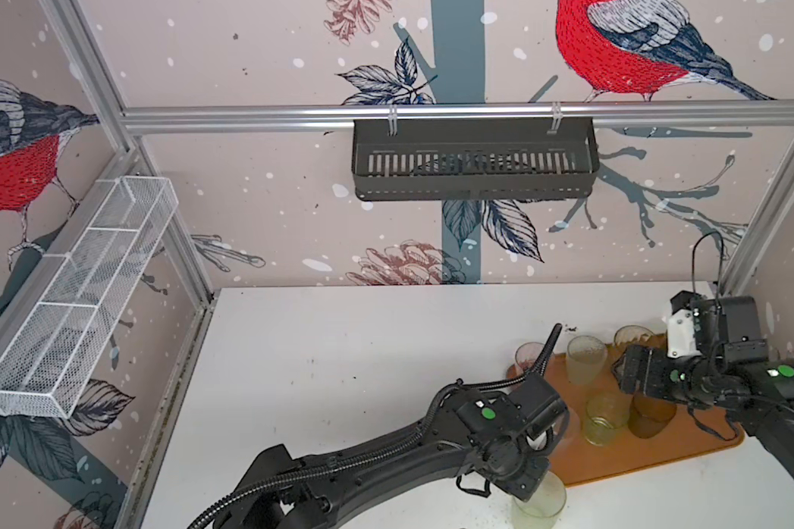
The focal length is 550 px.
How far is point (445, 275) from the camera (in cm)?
124.1
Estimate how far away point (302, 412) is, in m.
1.021
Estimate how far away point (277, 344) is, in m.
1.126
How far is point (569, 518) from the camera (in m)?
0.897
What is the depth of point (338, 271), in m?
1.238
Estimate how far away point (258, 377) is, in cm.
108.4
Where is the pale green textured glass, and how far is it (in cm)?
(585, 355), 105.8 cm
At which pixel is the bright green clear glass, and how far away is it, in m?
(606, 416), 0.993 m
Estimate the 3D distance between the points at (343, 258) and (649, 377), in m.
0.735
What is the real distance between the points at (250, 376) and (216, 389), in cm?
6.7
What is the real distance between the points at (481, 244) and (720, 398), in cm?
71.3
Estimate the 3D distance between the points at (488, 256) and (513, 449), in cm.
67.4
